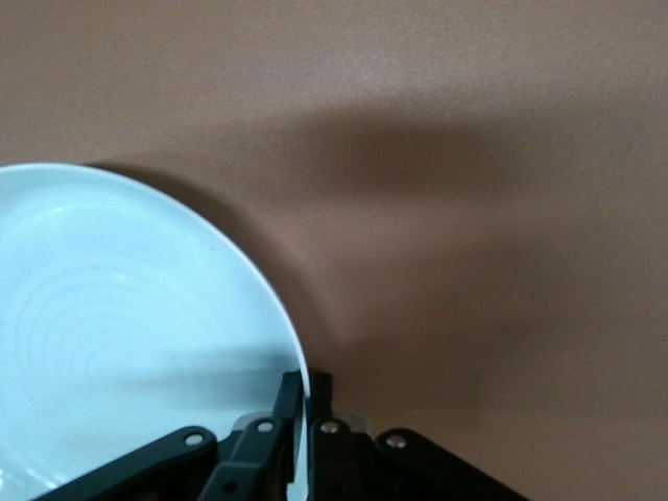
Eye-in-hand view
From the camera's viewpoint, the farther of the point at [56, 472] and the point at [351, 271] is the point at [56, 472].
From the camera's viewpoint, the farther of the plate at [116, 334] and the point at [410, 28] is the plate at [116, 334].
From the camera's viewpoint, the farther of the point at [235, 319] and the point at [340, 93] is the point at [235, 319].
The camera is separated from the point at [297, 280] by one hundred forty-seven millimetres.
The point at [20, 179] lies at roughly one hundred forty millimetres from the camera.
